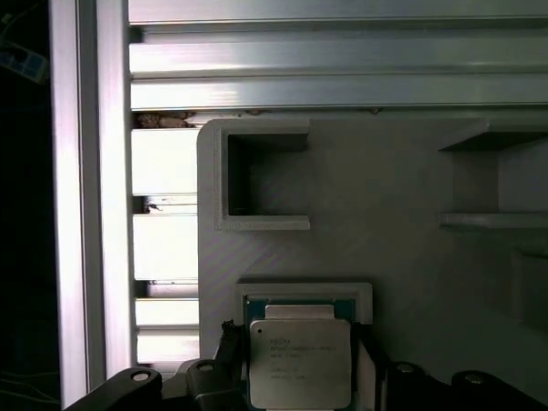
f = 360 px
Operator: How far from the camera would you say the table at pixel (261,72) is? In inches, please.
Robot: It's roughly 6.6 in from the lens.
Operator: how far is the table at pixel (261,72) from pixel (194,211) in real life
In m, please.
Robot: 0.072 m or so.
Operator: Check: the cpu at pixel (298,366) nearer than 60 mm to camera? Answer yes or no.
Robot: no
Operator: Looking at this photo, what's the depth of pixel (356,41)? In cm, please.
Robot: Roughly 16.7 cm from the viewpoint.
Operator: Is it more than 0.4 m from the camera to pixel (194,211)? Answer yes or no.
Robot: no
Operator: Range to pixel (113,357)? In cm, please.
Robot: 17.0 cm from the camera.
